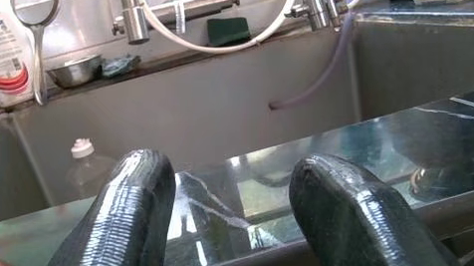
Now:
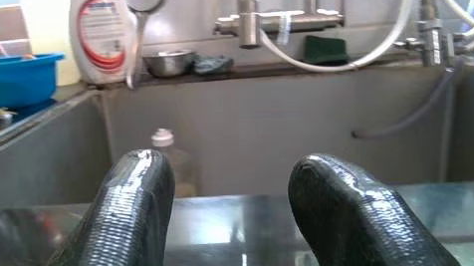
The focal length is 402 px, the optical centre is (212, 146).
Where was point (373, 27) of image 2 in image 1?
[270, 0]
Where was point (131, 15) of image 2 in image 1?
[26, 30]
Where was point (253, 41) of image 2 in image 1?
[140, 35]
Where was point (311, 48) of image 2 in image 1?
[213, 31]
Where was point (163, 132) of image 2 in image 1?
[81, 142]
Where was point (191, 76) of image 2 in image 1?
[100, 80]
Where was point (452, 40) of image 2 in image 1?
[333, 1]
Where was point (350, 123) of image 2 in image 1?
[265, 96]
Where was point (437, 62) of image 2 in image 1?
[324, 24]
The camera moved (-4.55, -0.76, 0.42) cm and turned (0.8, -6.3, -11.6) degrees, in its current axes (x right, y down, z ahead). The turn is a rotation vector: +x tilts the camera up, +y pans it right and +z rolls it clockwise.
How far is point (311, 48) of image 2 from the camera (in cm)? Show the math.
In image 1: (213, 31)
Lens distortion: small
With the camera's turn undone = (213, 31) rotated by (-0.8, 6.3, 11.6) degrees = (280, 43)
Parallax in x = 280 − 311 = -31 px
Pixels from centre = 280 − 212 = 68 px
Depth = (focal length × move right − pixels from centre × move ahead) ÷ parallax = (402 × (-4.55) − 68 × 0.42) ÷ (-31) = (-1829.1 − 28.56) ÷ (-31) = -1857.66 ÷ (-31) = 59.9 cm
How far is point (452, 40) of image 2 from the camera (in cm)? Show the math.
In image 1: (333, 1)
Lens distortion: small
With the camera's turn undone = (333, 1) rotated by (-0.8, 6.3, 11.6) degrees = (410, 34)
Parallax in x = 410 − 452 = -42 px
Pixels from centre = 410 − 212 = 198 px
Depth = (focal length × move right − pixels from centre × move ahead) ÷ parallax = (402 × (-4.55) − 198 × 0.42) ÷ (-42) = (-1829.1 − 83.16) ÷ (-42) = -1912.26 ÷ (-42) = 45.5 cm
